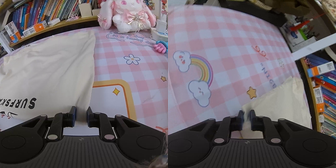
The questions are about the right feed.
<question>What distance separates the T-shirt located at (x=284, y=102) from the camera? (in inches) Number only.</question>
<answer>9.1</answer>
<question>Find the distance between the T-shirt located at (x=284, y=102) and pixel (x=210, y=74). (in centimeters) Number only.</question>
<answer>18.0</answer>
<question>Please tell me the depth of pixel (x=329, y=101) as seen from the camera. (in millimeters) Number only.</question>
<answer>401</answer>
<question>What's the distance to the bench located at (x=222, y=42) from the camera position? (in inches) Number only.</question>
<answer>6.9</answer>
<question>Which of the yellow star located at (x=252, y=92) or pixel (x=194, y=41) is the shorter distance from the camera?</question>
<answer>pixel (x=194, y=41)</answer>
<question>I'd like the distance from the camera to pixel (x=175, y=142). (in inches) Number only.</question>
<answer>1.6</answer>
